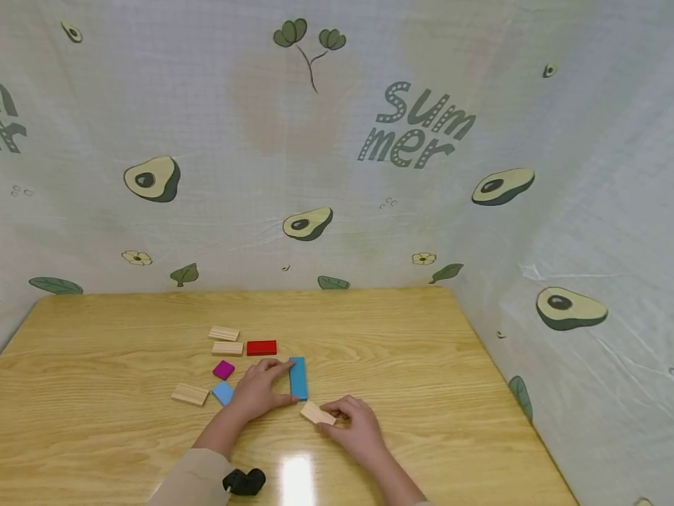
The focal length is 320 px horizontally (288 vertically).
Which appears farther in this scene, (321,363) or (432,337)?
(432,337)

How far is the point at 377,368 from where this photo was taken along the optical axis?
66.8cm

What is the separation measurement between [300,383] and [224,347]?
175mm

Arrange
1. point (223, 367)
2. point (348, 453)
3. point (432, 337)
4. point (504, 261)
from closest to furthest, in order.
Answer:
point (348, 453)
point (223, 367)
point (504, 261)
point (432, 337)

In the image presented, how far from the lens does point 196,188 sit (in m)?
0.503

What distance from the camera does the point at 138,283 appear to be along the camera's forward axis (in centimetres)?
69.5

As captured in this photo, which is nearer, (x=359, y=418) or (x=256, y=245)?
(x=359, y=418)

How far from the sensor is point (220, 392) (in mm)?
566

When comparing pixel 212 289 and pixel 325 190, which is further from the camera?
pixel 212 289

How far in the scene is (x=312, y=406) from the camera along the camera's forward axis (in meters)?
0.577

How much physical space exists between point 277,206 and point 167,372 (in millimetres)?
408

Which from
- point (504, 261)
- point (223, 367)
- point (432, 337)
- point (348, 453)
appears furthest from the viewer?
point (432, 337)

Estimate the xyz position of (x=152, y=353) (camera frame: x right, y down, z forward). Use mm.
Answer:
(-368, 222, 606)

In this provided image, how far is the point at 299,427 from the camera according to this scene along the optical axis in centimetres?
55.4

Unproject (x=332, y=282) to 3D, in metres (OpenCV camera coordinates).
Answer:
(-0.013, 0.080, 0.800)

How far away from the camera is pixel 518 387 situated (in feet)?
2.168

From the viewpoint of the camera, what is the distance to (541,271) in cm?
59.1

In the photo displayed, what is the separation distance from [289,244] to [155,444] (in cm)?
44.7

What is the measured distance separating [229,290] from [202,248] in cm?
18.6

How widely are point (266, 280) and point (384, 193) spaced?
13.99 inches

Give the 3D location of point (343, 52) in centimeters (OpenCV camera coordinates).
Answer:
(0.7, -26.9, 39.2)

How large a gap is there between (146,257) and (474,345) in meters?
0.746

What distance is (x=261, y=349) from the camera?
652 millimetres
